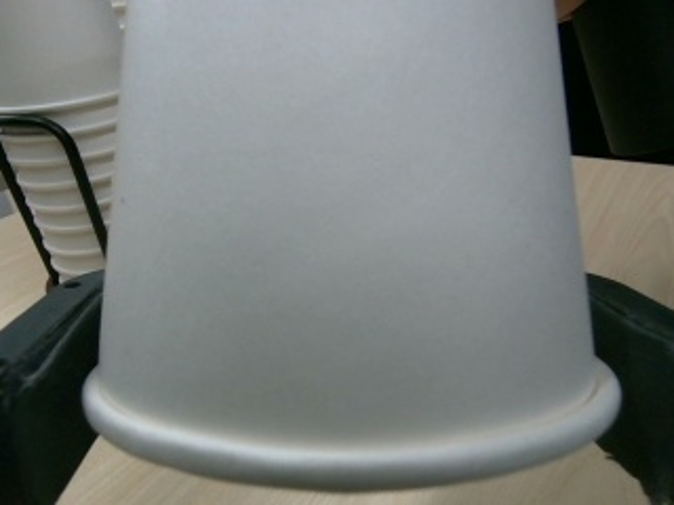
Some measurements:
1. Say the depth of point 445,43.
5.5 cm
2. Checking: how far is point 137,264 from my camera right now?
6.0 cm
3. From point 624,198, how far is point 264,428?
41.6 cm
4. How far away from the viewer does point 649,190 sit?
39.9 cm
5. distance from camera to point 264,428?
5.3 cm
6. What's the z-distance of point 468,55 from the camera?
5.6 cm
